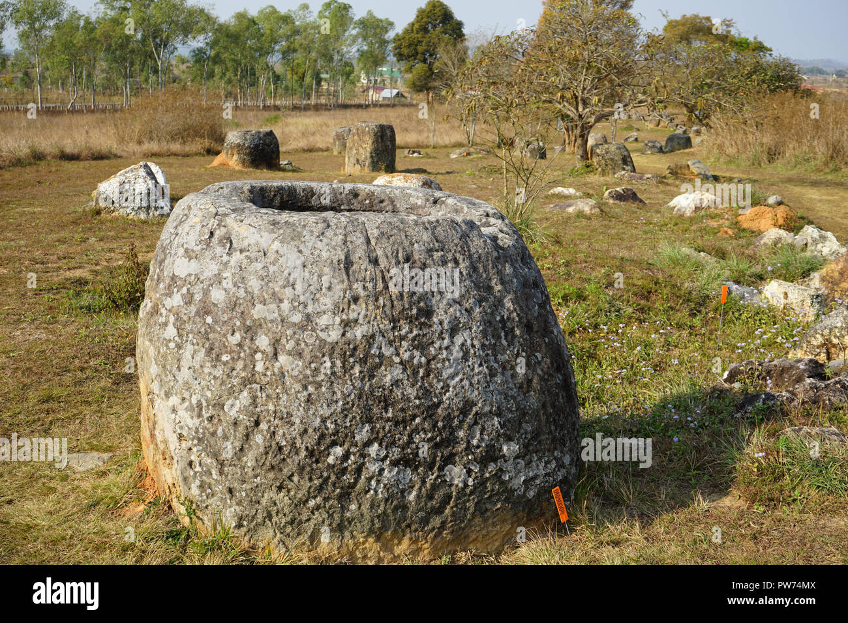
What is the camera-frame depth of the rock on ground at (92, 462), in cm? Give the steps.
Opposite edges: (67, 457), (112, 456)
Physical size parallel to the image plane ≈ 27.5 cm
Size in pixels = √((112 - 67)² + (457 - 456)²) = 45 px
Focal length ≈ 630 px
Distance = focal length · physical size / size in pixels = 630 · 27.5 / 45 = 385.0 cm
